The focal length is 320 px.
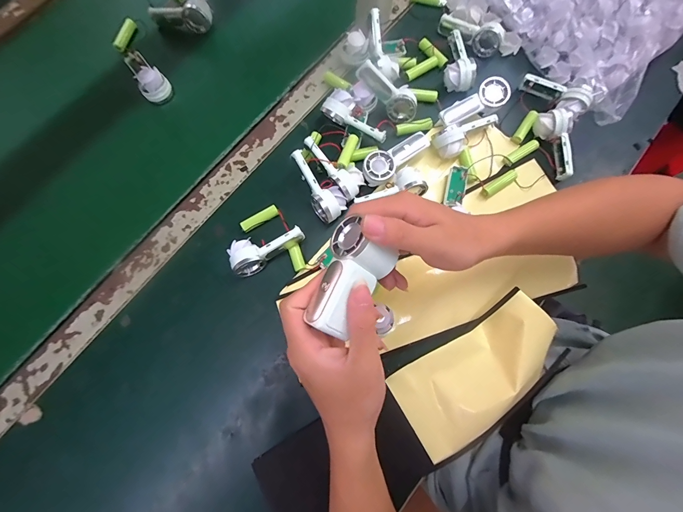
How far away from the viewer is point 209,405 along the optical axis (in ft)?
1.236

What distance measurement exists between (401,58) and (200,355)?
18.99 inches

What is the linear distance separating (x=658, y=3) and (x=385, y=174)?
406 mm

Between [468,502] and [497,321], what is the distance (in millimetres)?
266

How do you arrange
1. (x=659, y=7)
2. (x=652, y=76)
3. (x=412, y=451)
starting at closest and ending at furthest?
(x=412, y=451) → (x=659, y=7) → (x=652, y=76)

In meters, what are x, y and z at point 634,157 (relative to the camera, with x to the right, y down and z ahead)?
(0.404, -0.136, 0.444)

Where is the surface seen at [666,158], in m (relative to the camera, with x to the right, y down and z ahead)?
(1.061, -0.320, 1.055)

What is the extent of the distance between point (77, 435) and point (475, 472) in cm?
48.5

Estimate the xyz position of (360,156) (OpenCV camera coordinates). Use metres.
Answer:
(0.026, -0.132, 0.426)

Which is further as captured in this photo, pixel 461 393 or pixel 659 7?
pixel 659 7

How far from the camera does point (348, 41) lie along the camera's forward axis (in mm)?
441

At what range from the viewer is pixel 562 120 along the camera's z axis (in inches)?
16.40

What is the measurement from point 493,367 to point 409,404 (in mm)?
104

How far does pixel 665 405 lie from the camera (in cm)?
23.1

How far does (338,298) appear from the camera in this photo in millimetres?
241

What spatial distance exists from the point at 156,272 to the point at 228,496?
27.4 cm

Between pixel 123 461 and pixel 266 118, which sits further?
pixel 266 118

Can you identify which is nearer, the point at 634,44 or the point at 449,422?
the point at 449,422

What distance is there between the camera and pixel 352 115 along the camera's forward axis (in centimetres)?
43.3

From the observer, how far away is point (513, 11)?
17.49 inches

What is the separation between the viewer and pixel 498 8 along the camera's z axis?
0.452 metres

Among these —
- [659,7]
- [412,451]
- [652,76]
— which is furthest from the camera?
[652,76]

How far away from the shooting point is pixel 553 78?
45.9 centimetres
